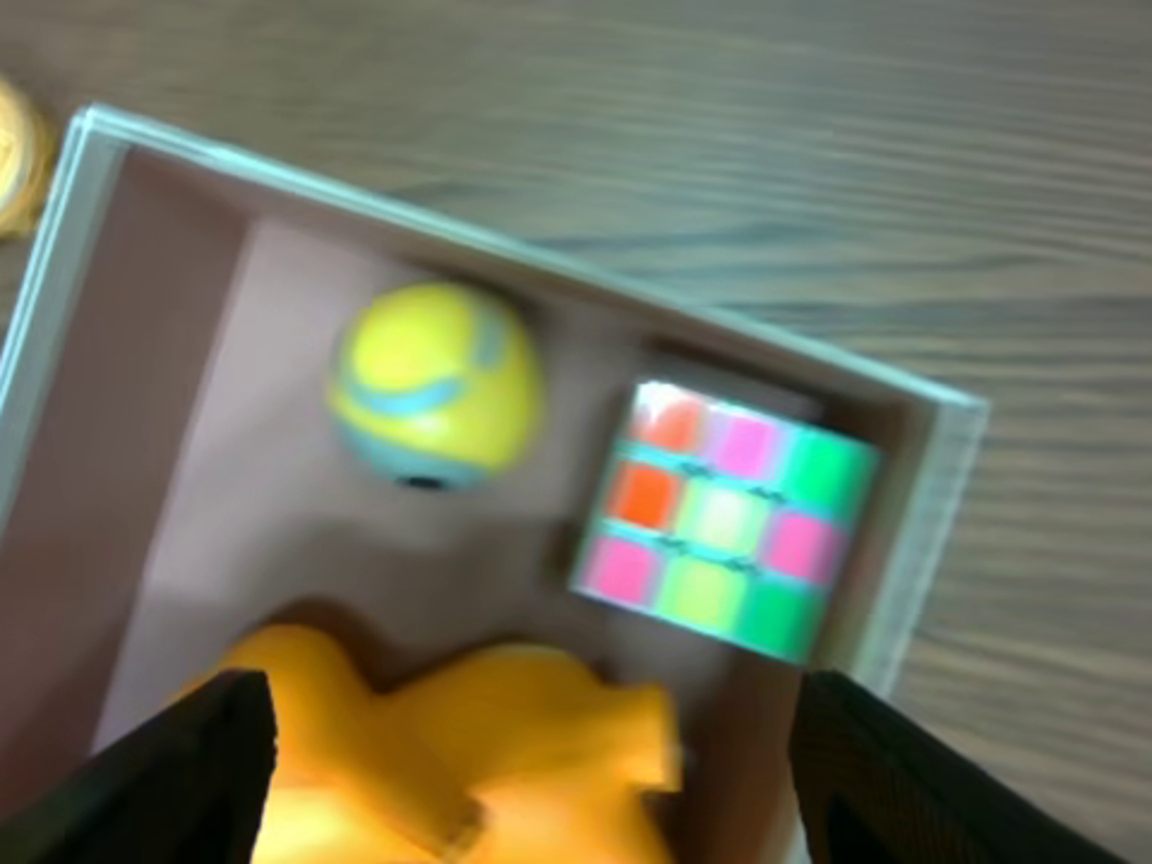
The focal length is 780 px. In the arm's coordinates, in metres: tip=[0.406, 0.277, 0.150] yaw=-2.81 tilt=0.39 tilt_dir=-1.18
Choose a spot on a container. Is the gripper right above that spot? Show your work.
Container: at (176, 517)
Where the gripper would land: (532, 520)
Gap right in the image: about -0.118 m
Gap up in the image: about -0.001 m
Image right, in the arm's axes = (cos(yaw), sin(yaw)) = (cos(-2.81), sin(-2.81)) = (-0.946, -0.326)
Image up, in the arm's axes = (-sin(yaw), cos(yaw)) = (0.326, -0.946)
Move = gap right * image right + gap up * image up = -0.118 * (-0.946, -0.326) + (-0.001) * (0.326, -0.946) = (0.111, 0.039) m
Target = tip + move = (0.406, 0.277) + (0.111, 0.039) = (0.517, 0.316) m
Length of the move = sqrt(0.111^2 + 0.039^2) = 0.118 m
Lined up (within 0.02 m)? 0.118 >= 0.02, so no
